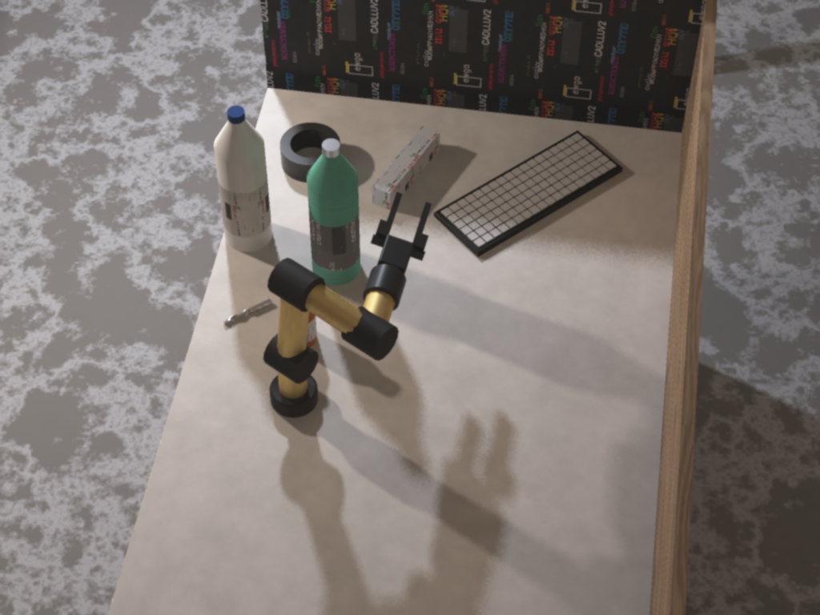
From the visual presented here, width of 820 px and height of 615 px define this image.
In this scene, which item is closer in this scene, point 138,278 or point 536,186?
point 536,186

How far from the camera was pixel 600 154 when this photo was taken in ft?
10.420

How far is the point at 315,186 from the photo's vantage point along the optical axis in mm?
2809

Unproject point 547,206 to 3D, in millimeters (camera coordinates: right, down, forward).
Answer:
(256, -189, 3088)

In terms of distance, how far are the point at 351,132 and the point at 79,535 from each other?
103.4 centimetres

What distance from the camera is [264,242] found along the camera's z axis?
119.46 inches

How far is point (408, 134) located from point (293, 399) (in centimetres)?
69.8

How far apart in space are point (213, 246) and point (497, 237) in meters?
1.153

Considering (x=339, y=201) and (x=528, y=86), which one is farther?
(x=528, y=86)

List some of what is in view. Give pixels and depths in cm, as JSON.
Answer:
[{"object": "bottle", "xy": [334, 216], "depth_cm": 284.4}]

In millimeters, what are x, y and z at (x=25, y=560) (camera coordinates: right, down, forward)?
(-799, 526, 3439)

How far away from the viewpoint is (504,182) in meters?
3.127

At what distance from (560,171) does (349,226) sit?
48.8cm

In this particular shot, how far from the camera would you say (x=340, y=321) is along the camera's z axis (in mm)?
2595

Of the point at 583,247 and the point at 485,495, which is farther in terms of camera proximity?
the point at 583,247

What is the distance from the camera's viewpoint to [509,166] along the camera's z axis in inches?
125.12

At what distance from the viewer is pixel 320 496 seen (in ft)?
8.842

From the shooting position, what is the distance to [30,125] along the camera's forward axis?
167.99 inches
